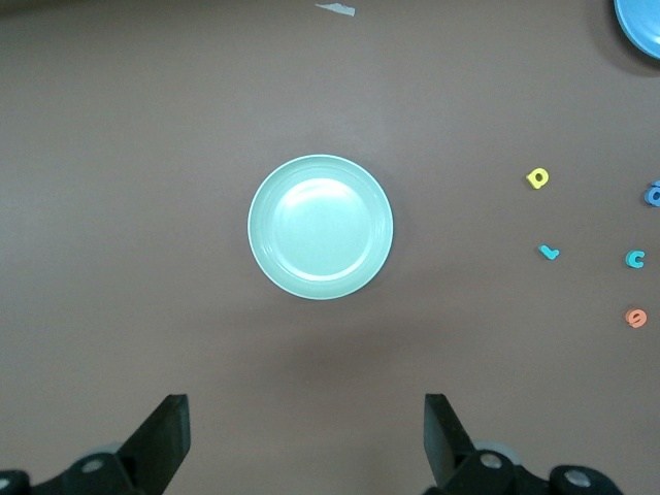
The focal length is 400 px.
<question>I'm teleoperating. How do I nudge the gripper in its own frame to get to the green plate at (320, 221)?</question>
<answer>9 millimeters left, 70 millimeters up and 401 millimeters forward</answer>
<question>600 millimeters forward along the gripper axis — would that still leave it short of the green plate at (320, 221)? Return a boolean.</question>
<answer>false</answer>
